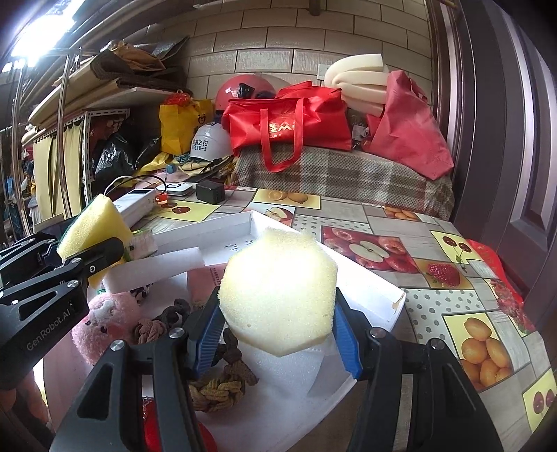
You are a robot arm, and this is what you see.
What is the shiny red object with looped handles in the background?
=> A red bag
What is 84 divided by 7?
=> 84 divided by 7 is 12.
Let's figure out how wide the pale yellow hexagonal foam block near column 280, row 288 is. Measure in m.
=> Just about 0.060 m.
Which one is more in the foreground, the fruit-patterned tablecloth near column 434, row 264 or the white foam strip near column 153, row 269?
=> The white foam strip is nearer.
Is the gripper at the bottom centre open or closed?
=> Its fingers are parted, with a pale block between them.
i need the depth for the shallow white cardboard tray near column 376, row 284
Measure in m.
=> It's roughly 0.195 m from the lens.
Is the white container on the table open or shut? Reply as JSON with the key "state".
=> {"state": "open"}
